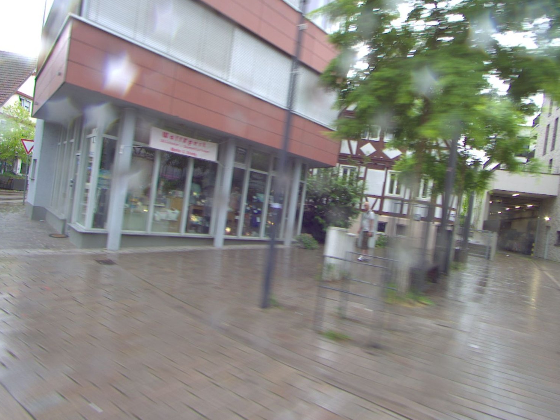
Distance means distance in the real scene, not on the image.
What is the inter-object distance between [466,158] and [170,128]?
31.6 feet

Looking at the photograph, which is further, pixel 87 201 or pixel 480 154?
pixel 480 154

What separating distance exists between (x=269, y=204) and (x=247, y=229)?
116 cm

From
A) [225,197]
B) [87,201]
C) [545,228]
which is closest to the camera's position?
[87,201]

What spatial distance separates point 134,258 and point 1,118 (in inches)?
1142

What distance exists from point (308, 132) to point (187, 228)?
5030 mm

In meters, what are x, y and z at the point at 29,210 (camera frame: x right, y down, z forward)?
(-9.12, 0.03, 14.25)

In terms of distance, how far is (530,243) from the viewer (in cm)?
2888

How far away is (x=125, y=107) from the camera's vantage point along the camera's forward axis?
9.02 metres

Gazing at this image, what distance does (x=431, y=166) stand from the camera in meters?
13.4

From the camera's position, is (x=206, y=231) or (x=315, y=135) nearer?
(x=206, y=231)

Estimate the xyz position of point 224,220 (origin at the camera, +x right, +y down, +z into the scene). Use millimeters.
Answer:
(-1602, 299, 11005)

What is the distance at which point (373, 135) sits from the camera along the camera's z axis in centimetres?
819

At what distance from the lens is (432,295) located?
24.2ft

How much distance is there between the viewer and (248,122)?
35.2 ft

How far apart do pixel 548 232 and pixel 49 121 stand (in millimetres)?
30853

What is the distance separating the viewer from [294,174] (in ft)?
43.1

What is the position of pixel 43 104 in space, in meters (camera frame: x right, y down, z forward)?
(-6.10, -2.63, 10.12)

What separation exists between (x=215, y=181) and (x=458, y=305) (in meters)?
7.61

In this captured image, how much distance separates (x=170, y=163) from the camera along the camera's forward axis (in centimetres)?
1533

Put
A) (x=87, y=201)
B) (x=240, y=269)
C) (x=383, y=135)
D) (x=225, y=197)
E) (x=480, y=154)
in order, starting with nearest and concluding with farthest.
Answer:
(x=383, y=135), (x=240, y=269), (x=87, y=201), (x=225, y=197), (x=480, y=154)

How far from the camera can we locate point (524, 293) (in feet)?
29.9
